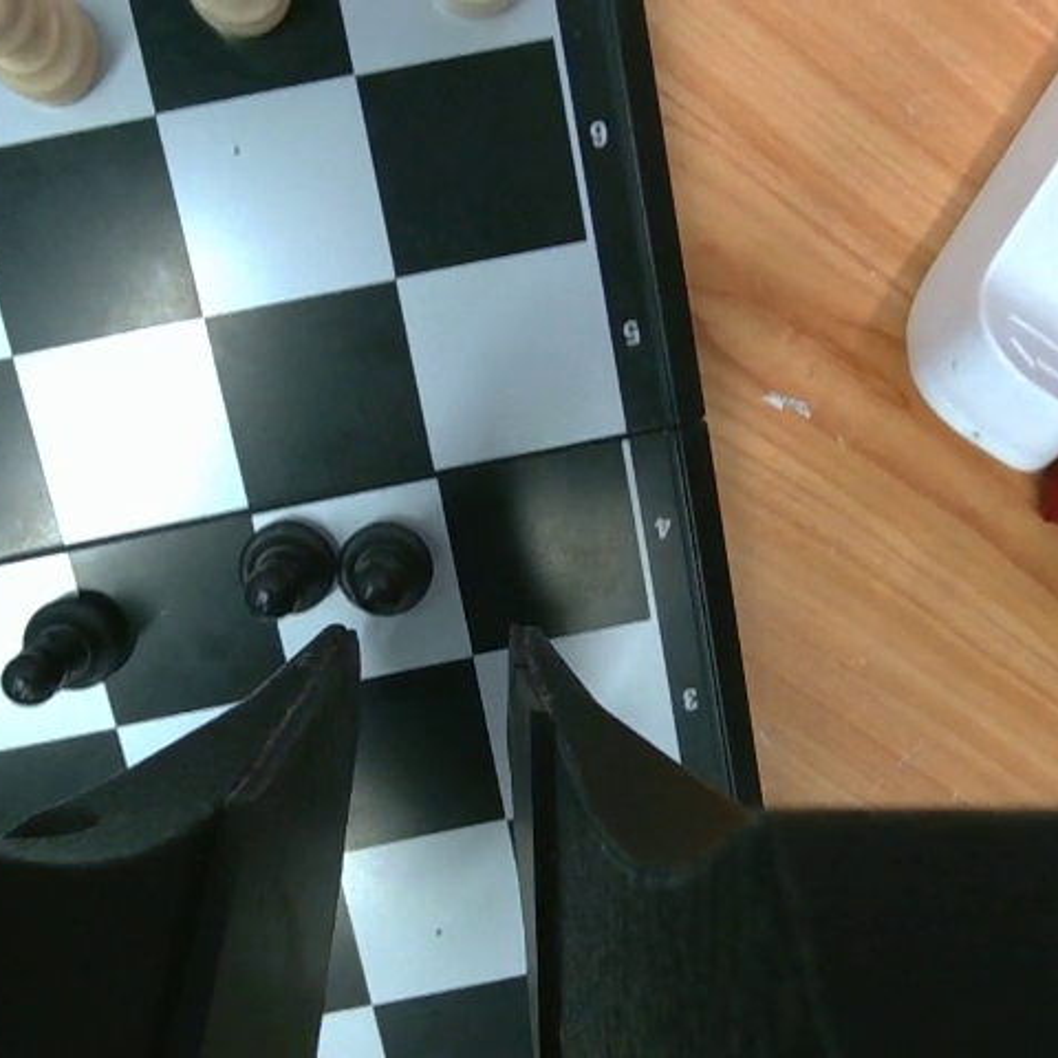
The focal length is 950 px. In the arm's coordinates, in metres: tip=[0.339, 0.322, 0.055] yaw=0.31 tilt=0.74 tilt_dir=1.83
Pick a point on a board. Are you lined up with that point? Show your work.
Board: pixel (27, 342)
Where the gripper would land if lowered vertically: (431, 627)
Error right in the picture ~ -0.064 m
Error up in the picture ~ 0.048 m
Picture right, in the arm's axes = (cos(yaw), sin(yaw)) = (cos(0.31), sin(0.31)) = (0.952, 0.305)
Picture up, in the arm's axes = (-sin(yaw), cos(yaw)) = (-0.305, 0.952)
Move = error right * picture right + error up * picture up = -0.064 * (0.952, 0.305) + 0.048 * (-0.305, 0.952) = (-0.076, 0.026) m
Target = tip + move = (0.339, 0.322) + (-0.076, 0.026) = (0.263, 0.348) m
Length of the move = sqrt((-0.076)**2 + 0.026**2) = 0.080 m
Lined up (within 0.02 m)? 0.080 >= 0.02, so no
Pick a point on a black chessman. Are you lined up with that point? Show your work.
Black chessman: pixel (78, 633)
Where the gripper would land if lowered vertically: (431, 627)
Error right in the picture ~ -0.056 m
Error up in the picture ~ 0.001 m
Picture right, in the arm's axes = (cos(yaw), sin(yaw)) = (cos(0.31), sin(0.31)) = (0.952, 0.305)
Picture up, in the arm's axes = (-sin(yaw), cos(yaw)) = (-0.305, 0.952)
Move = error right * picture right + error up * picture up = -0.056 * (0.952, 0.305) + 0.001 * (-0.305, 0.952) = (-0.054, -0.016) m
Target = tip + move = (0.339, 0.322) + (-0.054, -0.016) = (0.285, 0.306) m
Length of the move = sqrt((-0.054)**2 + (-0.016)**2) = 0.056 m
Lined up (within 0.02 m)? 0.056 >= 0.02, so no
